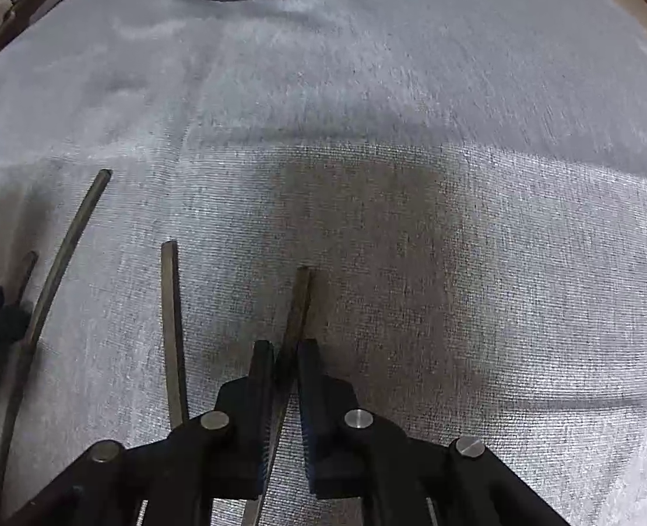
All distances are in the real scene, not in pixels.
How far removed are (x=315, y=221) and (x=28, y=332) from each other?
155mm

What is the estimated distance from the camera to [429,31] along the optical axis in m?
0.172

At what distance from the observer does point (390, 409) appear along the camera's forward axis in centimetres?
11.7

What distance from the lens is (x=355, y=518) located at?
105 millimetres

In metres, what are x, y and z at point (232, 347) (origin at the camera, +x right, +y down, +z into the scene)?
(-0.033, 0.032, 0.128)

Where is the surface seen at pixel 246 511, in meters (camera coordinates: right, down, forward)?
(-0.026, 0.093, 0.108)

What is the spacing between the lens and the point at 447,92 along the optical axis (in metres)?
0.156

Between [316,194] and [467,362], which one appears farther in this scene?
[316,194]

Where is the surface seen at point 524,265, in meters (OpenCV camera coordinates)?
(0.081, 0.001, 0.128)

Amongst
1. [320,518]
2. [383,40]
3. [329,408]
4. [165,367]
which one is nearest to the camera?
[329,408]

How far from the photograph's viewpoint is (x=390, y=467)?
0.063 m

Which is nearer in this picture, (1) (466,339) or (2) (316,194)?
(1) (466,339)

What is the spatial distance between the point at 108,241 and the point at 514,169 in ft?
0.622

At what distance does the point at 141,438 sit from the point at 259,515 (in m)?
0.056

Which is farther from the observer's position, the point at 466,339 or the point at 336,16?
the point at 336,16

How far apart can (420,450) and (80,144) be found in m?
0.223

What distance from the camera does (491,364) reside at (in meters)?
0.119

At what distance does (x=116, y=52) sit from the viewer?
195 millimetres

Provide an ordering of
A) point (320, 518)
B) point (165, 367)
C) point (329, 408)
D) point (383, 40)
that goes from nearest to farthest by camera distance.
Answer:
point (329, 408) < point (320, 518) < point (165, 367) < point (383, 40)

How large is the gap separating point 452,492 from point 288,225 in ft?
0.363

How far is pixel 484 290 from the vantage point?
127 millimetres

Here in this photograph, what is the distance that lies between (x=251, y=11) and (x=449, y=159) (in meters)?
0.163

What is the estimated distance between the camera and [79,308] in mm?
137
